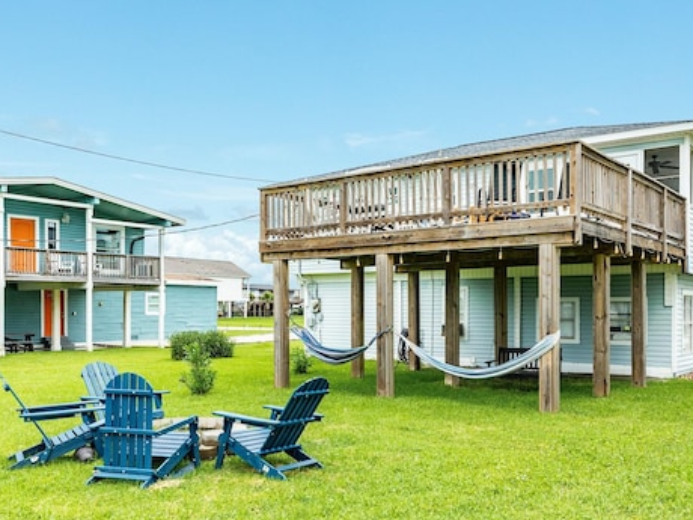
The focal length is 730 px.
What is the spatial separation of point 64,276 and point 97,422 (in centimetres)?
1756

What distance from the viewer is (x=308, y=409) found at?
6.64 m

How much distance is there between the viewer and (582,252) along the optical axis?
11520mm

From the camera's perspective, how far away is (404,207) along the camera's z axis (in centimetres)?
1131

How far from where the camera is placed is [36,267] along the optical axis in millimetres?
23505

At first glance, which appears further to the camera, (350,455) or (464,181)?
(464,181)

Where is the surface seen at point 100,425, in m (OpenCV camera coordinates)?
(-2.24, 1.51, 6.91)

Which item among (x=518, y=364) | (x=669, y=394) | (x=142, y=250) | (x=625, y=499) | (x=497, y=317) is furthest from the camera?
(x=142, y=250)

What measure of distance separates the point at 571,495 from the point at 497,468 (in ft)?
3.39

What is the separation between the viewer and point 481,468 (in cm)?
667

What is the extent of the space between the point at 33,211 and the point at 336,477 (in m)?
22.0

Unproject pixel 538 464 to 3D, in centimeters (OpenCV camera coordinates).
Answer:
(179, 191, 674)

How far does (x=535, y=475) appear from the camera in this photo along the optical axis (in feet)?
20.8

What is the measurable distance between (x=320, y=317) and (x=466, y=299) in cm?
531

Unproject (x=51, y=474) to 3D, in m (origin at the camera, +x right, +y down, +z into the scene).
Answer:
(-2.65, 1.93, 6.86)

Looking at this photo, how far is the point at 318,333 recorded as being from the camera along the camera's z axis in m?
21.1

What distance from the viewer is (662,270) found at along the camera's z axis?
1428 centimetres

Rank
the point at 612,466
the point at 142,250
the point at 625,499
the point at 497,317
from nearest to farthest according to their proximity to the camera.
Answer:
the point at 625,499
the point at 612,466
the point at 497,317
the point at 142,250

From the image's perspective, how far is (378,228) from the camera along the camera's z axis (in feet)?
38.4

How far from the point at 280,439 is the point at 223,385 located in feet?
24.5

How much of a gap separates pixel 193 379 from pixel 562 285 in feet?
25.8

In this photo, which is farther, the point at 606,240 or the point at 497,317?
the point at 497,317
